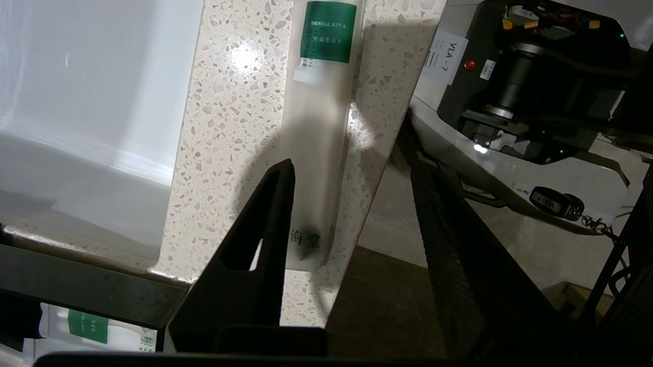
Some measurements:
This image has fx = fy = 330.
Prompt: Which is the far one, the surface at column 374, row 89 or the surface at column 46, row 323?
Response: surface at column 46, row 323

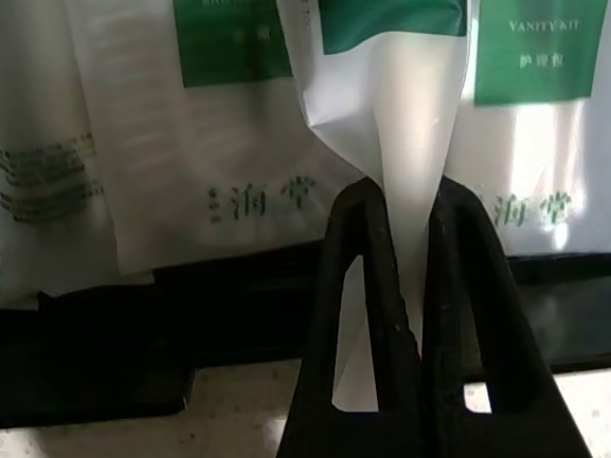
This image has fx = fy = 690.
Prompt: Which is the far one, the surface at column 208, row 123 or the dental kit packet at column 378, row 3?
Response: surface at column 208, row 123

